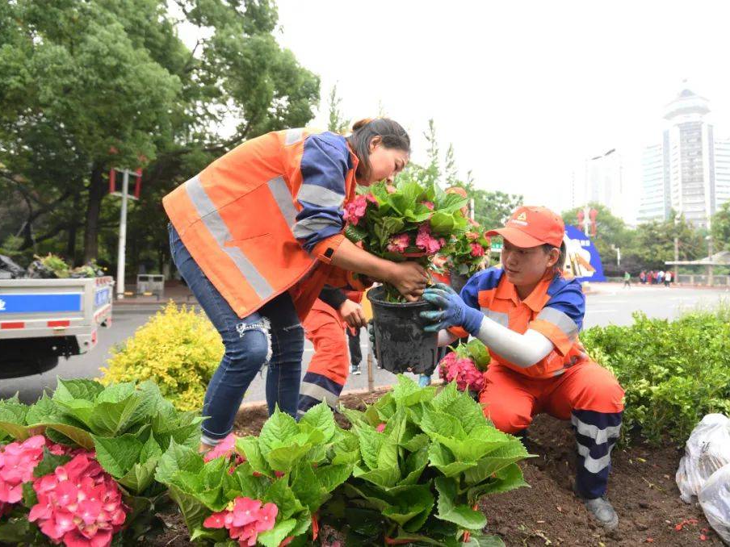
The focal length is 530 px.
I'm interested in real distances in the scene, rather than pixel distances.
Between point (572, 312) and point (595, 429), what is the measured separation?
48 cm

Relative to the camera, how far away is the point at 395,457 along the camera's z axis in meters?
1.26

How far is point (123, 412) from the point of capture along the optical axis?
134 cm

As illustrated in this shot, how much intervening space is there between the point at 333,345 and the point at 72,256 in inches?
986

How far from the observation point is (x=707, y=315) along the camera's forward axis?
492 cm

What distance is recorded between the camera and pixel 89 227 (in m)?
18.2

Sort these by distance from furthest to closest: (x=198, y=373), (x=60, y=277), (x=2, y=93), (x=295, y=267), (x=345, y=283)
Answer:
(x=2, y=93) → (x=60, y=277) → (x=198, y=373) → (x=345, y=283) → (x=295, y=267)

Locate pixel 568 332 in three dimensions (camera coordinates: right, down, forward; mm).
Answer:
(821, 239, 2104)

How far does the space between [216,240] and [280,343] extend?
1.82 ft

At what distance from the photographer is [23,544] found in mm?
1237

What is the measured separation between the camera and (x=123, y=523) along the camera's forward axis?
1247mm

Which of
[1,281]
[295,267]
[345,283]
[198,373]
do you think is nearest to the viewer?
[295,267]

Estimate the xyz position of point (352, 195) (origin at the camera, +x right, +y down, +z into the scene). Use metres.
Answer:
(-0.05, -0.31, 2.13)

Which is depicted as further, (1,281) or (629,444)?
(1,281)

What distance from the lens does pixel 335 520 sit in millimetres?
1336

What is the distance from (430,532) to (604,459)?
1213mm

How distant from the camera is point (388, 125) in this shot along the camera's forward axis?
2.17 metres

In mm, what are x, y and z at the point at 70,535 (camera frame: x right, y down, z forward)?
(-632, 564, 1153)

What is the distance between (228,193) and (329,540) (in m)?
1.34

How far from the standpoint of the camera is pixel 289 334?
2353 millimetres

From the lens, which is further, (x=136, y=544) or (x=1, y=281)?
(x=1, y=281)

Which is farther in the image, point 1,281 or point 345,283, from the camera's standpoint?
point 1,281

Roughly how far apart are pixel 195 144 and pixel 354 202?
1836 centimetres
